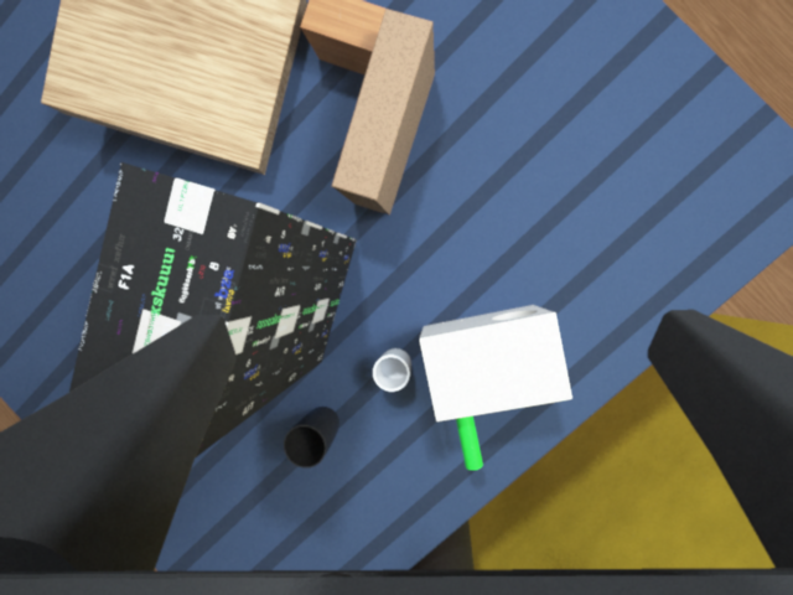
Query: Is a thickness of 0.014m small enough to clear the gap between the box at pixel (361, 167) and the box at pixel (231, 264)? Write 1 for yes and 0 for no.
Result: 1
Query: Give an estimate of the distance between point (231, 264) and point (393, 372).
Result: around 0.228m
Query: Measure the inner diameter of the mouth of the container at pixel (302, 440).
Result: around 0.035m
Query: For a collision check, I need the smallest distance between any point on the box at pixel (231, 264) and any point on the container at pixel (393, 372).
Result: around 0.053m
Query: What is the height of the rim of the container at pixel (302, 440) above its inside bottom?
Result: around 0.053m
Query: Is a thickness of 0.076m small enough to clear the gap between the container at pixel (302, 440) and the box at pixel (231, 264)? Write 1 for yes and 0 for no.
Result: 0
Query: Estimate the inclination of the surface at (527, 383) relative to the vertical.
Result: around 90°
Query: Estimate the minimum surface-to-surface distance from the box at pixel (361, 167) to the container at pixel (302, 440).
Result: around 0.190m
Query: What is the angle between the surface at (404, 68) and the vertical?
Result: around 90°
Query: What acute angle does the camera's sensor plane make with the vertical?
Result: around 83°
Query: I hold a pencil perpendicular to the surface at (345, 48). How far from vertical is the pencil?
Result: around 90°
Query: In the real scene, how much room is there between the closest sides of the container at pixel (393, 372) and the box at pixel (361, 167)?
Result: around 0.123m
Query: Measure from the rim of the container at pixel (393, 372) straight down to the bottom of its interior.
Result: around 0.031m
